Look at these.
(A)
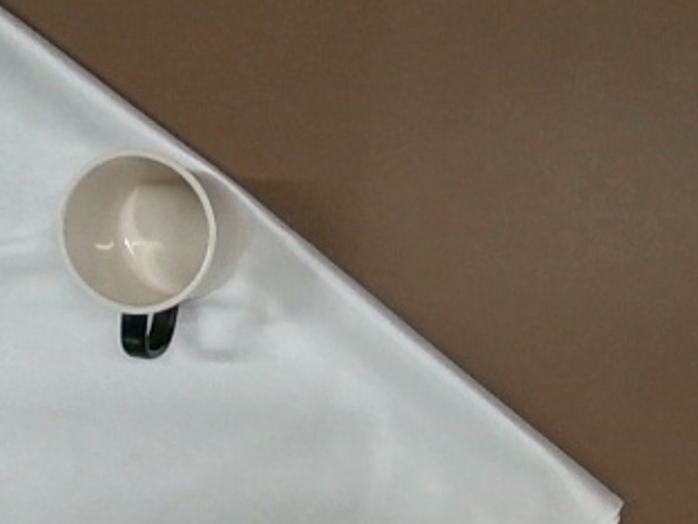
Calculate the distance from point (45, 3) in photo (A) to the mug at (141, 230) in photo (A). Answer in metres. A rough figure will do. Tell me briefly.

approx 0.16 m

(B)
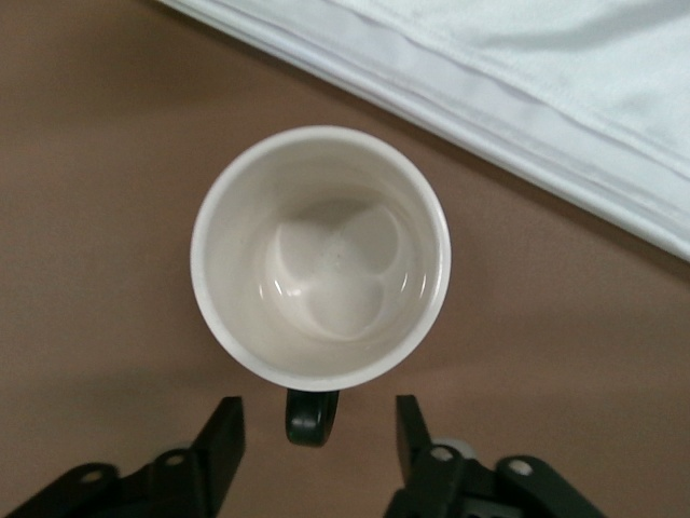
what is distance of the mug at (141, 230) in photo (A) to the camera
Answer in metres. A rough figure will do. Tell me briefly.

0.61 m.

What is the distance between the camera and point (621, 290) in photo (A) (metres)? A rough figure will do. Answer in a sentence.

It's about 0.57 m away.

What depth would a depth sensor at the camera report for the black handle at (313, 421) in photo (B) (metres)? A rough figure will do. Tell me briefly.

About 0.21 m.

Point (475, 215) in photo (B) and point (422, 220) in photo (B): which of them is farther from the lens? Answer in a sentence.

The more distant is point (475, 215) in photo (B).

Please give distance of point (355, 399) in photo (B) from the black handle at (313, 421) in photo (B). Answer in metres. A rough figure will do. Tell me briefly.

roughly 0.05 m

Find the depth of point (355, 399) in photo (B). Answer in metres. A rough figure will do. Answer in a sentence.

I'd say 0.26 m.

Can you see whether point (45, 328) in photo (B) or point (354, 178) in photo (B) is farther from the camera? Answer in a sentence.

My answer is point (45, 328) in photo (B).

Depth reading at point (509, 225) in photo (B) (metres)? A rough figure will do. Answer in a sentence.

I'd say 0.25 m.

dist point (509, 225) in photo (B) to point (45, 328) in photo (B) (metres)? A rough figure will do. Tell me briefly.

roughly 0.30 m

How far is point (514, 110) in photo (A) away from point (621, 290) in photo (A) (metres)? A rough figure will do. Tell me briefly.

About 0.14 m.

